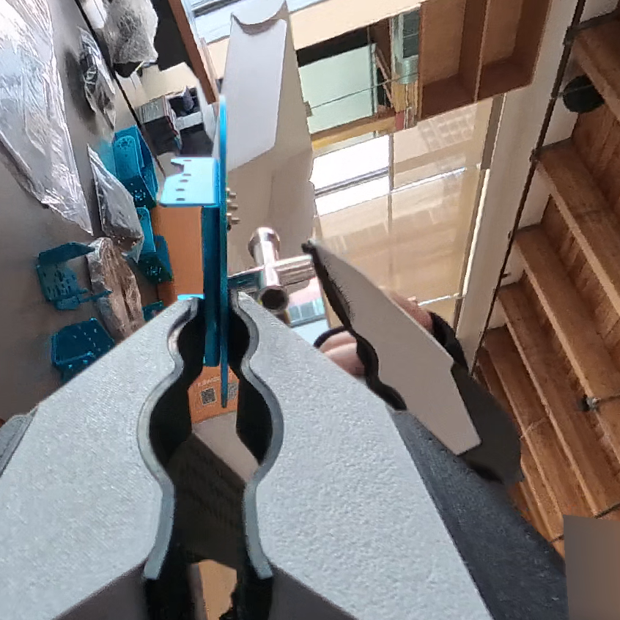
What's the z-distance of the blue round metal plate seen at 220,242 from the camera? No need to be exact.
Approximately 5 inches
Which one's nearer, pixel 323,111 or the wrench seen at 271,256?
The wrench seen at 271,256
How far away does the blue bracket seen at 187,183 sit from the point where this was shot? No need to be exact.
Approximately 5 inches
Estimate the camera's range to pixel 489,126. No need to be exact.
Approximately 212 inches
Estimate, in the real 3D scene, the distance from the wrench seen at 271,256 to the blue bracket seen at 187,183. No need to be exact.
Approximately 2 inches
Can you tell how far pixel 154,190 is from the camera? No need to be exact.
Approximately 27 inches
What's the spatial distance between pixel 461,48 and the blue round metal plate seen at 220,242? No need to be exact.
Approximately 192 inches
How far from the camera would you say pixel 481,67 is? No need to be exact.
Approximately 171 inches
